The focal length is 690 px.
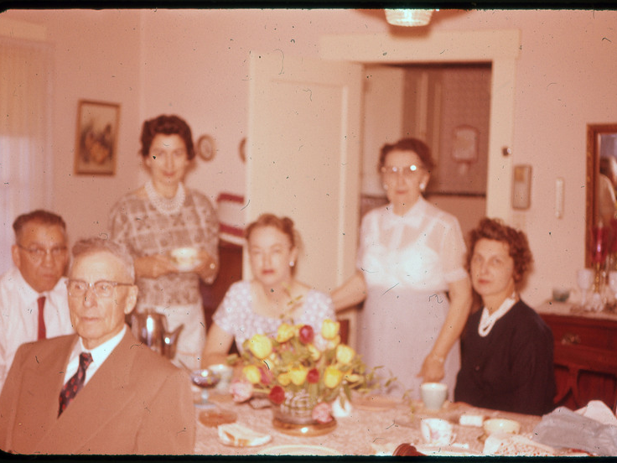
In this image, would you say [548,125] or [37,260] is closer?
[37,260]

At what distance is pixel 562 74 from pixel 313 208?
151 centimetres

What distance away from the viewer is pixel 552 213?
148 inches

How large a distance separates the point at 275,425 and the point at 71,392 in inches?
21.2

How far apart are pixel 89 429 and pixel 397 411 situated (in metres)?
0.88

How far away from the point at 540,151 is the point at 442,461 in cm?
248

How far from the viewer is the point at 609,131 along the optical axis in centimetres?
361

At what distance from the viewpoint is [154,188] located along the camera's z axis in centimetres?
313

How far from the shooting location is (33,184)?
4.11 m

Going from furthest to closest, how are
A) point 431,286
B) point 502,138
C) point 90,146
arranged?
point 90,146
point 502,138
point 431,286

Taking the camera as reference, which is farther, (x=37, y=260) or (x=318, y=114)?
(x=318, y=114)

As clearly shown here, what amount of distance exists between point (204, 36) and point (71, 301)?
328cm

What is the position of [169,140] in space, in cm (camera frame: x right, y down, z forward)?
(-60, -40, 302)

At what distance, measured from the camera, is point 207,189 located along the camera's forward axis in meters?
4.78

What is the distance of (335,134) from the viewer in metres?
3.95

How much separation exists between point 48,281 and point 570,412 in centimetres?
175

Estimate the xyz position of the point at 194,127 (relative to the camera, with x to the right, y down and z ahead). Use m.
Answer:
(-0.78, -0.71, 4.75)

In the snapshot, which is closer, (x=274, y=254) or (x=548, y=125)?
(x=274, y=254)

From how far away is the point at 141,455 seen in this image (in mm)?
1636

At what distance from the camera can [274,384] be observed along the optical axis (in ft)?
6.13

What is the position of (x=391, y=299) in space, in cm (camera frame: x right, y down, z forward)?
(36, 29, 300)

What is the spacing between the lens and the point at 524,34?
3.63m

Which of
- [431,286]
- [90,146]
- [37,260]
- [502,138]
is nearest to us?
[37,260]
